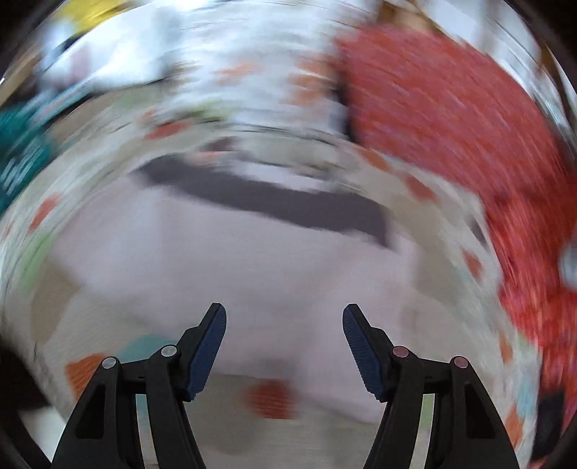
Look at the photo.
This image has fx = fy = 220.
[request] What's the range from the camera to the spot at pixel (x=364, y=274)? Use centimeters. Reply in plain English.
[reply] Measured from the camera, the spot at pixel (x=364, y=274) is 22.5 cm away.
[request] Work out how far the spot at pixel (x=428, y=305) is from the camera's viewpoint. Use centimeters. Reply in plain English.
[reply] Measured from the camera, the spot at pixel (x=428, y=305) is 23.5 cm away.
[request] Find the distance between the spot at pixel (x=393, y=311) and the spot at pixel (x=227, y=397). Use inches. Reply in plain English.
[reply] The 3D distance between the spot at pixel (x=393, y=311) and the spot at pixel (x=227, y=397) comes to 7.2 in.
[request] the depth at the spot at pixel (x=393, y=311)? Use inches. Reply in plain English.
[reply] From the viewpoint of this photo, the spot at pixel (x=393, y=311) is 8.3 in away.
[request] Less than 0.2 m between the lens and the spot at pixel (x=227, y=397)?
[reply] yes
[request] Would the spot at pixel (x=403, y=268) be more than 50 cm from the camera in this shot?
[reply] no
